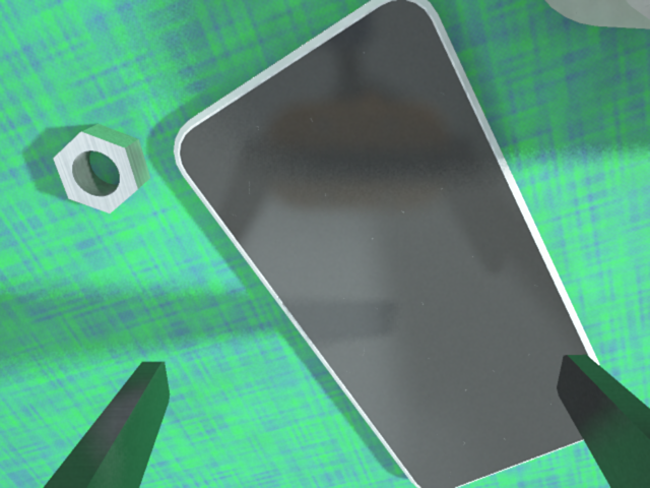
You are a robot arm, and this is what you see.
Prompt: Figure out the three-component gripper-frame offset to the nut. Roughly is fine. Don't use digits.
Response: seven centimetres left; four centimetres up; three centimetres forward

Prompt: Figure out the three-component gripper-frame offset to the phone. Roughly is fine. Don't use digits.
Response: one centimetre right; two centimetres up; three centimetres forward

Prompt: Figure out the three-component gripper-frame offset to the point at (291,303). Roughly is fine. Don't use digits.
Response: two centimetres left; zero centimetres up; three centimetres forward

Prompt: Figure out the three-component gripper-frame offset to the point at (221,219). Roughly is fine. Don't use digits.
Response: four centimetres left; three centimetres up; three centimetres forward

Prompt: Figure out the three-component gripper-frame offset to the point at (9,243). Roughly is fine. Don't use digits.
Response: ten centimetres left; two centimetres up; four centimetres forward

